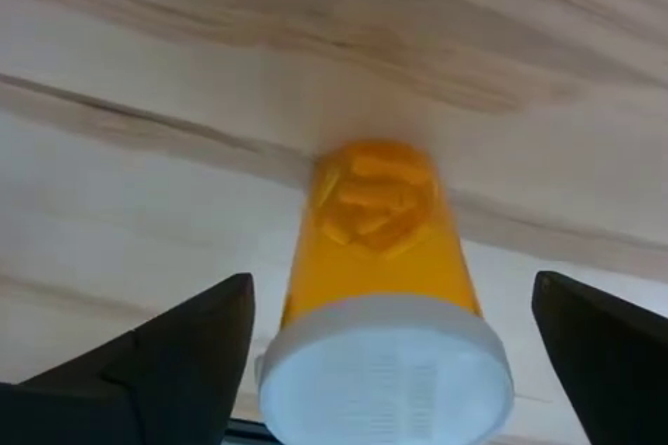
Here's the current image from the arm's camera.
distance from fingertips to the white cap: 37 mm.
